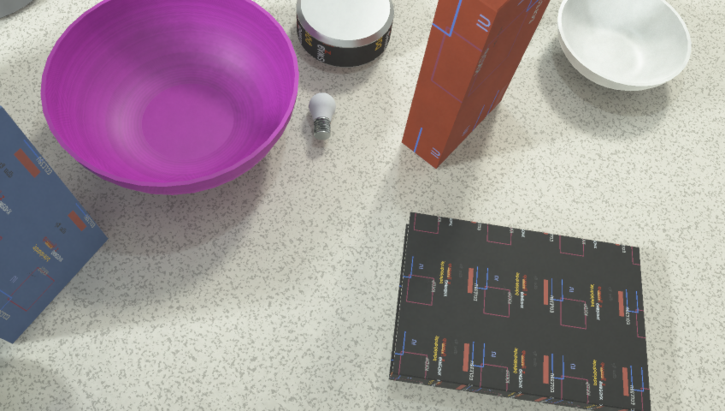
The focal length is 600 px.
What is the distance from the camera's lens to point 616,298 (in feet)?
1.42

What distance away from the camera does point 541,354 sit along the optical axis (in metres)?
0.41

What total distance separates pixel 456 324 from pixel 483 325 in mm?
19

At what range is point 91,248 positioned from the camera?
1.422 feet

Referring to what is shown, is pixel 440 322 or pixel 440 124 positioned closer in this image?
pixel 440 322

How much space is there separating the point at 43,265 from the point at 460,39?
30.4 centimetres

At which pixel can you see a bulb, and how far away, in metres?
[321, 115], 0.486 metres

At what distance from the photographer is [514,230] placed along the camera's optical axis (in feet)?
1.48

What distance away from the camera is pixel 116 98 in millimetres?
486

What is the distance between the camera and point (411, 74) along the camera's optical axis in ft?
1.75

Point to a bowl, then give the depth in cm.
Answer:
[624,41], 56.5 cm

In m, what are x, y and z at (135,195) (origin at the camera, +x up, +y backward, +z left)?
(0.008, -0.464, 0.175)

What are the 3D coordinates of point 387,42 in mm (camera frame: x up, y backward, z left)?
(145, -535, -22)

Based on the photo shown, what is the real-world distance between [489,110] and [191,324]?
11.67 inches

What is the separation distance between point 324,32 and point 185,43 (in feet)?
0.38

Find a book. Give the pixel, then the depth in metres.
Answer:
[521,315], 0.423 metres

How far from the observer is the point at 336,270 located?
0.45 metres

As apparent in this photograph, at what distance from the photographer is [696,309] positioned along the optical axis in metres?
0.46

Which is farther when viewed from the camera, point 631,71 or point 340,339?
point 631,71

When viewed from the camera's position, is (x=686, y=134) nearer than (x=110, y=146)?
No
